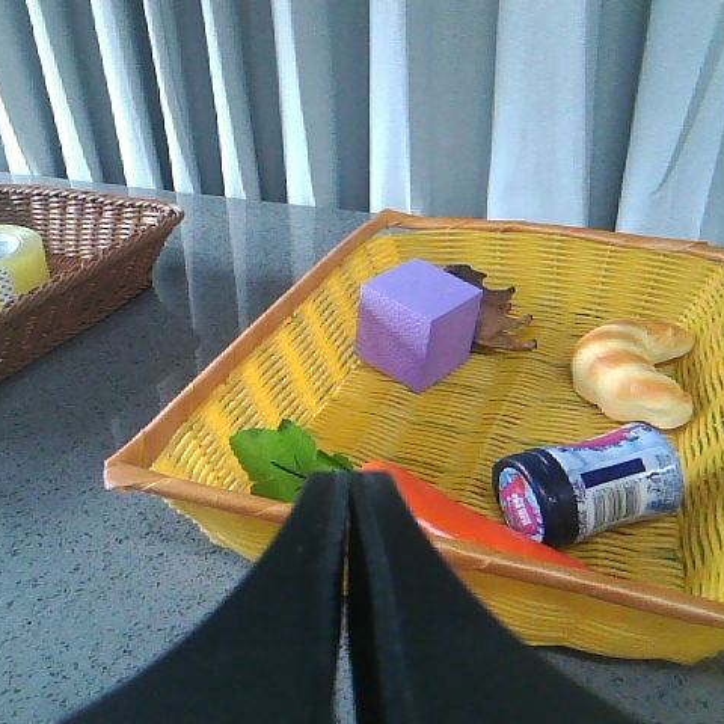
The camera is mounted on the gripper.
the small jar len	3.5 inches
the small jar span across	1.7 inches
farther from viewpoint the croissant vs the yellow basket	The croissant
